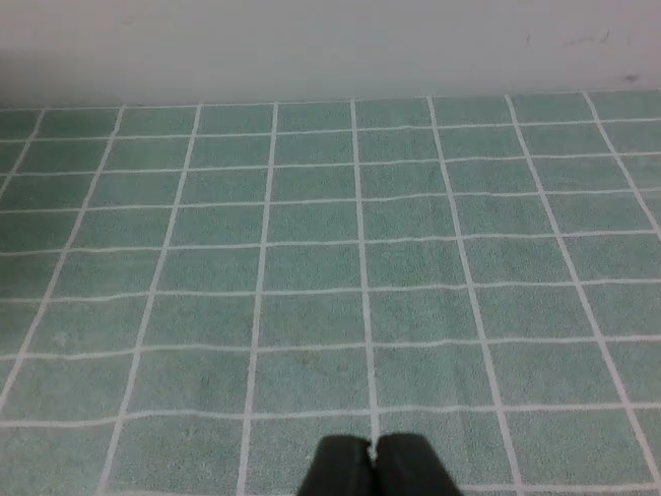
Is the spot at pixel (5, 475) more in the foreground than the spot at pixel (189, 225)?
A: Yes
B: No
A
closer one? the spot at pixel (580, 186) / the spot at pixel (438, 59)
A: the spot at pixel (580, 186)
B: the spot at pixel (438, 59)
A
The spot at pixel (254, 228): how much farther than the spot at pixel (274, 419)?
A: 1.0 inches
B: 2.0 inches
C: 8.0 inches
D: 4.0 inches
D
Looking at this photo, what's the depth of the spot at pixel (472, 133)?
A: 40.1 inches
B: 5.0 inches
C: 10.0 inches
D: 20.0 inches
D
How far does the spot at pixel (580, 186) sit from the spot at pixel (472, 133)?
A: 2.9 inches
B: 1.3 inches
A
